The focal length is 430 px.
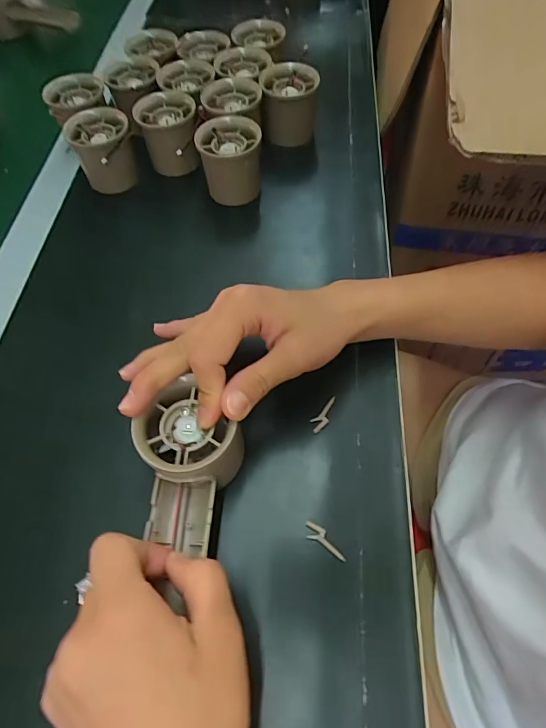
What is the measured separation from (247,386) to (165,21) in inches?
24.71

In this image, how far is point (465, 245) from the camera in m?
0.52

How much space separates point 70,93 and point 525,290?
0.45 meters

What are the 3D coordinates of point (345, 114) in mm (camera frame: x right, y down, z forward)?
(82, -283, 490)

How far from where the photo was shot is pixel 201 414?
0.782 feet

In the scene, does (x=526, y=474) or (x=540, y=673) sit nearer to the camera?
(x=540, y=673)

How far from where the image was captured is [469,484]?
37.6cm

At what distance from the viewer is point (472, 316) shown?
0.973 ft

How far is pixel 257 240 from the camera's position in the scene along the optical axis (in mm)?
399

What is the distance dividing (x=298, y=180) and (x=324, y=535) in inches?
12.49

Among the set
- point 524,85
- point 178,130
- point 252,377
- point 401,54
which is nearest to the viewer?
point 252,377

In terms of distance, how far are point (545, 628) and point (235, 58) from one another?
0.55 meters

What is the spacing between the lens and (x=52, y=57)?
0.63 metres

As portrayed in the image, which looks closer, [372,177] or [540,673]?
[540,673]

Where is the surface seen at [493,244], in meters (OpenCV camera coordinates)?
(0.261, -0.142, 0.513)

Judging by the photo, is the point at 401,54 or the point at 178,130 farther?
the point at 401,54

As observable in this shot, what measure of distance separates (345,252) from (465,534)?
0.25 meters

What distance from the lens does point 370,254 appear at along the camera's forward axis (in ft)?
1.25

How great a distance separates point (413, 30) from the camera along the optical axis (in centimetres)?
68.4

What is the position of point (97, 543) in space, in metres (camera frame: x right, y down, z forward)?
(-0.079, 0.081, 0.195)

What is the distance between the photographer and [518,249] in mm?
516

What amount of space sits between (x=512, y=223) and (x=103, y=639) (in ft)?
1.75

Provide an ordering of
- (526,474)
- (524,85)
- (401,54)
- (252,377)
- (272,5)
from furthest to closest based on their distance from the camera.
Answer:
(401,54), (272,5), (524,85), (526,474), (252,377)
